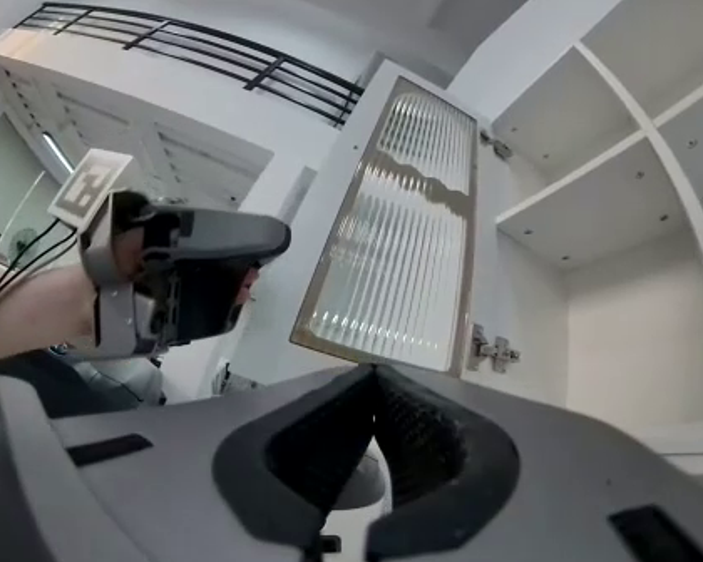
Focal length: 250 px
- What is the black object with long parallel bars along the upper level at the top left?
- A railing
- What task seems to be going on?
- Opening or closing a cabinet door
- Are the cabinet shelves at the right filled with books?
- No, they are empty.
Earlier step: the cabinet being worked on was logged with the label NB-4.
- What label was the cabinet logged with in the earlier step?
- The cabinet was logged with the label NB-4.
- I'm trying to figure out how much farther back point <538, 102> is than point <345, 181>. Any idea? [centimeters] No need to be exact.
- 6 centimeters
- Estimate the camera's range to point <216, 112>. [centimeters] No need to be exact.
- 142 centimeters
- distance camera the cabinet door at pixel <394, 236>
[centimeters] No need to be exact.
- 32 centimeters
